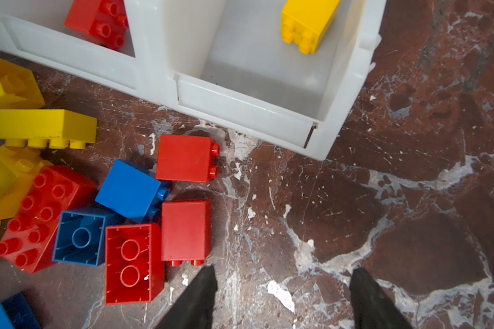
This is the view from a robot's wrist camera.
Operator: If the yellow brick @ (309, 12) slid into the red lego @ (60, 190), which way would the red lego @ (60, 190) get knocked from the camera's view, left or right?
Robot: left
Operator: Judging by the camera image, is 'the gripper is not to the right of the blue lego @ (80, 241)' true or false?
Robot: false
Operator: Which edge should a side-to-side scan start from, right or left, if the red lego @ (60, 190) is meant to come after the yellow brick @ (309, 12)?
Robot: right
